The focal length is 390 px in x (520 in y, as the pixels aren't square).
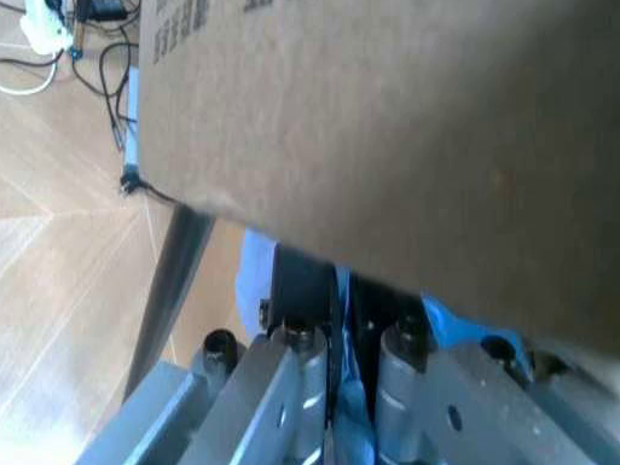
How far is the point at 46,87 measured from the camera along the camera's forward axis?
3.141 feet

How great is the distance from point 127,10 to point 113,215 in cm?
55.3

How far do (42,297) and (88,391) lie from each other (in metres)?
0.175

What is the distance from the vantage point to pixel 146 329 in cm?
52.6

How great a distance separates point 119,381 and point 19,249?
11.50 inches

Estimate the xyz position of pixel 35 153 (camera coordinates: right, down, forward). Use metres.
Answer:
(-0.631, -0.136, 0.879)

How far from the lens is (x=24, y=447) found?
670mm

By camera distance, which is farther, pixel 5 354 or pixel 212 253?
pixel 212 253

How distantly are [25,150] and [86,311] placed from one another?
328 mm

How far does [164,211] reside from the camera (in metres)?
0.974

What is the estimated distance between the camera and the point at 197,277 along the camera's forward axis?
36.94 inches

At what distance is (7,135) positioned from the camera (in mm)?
867

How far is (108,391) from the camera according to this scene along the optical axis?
762mm

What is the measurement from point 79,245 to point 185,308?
0.827 ft

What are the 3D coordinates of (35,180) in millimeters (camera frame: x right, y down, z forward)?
(-614, -87, 856)

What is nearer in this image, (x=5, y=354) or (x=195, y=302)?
(x=5, y=354)

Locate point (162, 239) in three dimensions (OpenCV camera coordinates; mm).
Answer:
(-357, 13, 940)

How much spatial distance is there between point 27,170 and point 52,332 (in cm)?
29.8

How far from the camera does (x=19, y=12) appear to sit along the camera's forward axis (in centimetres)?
100.8

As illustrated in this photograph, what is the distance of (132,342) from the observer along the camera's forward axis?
0.817m
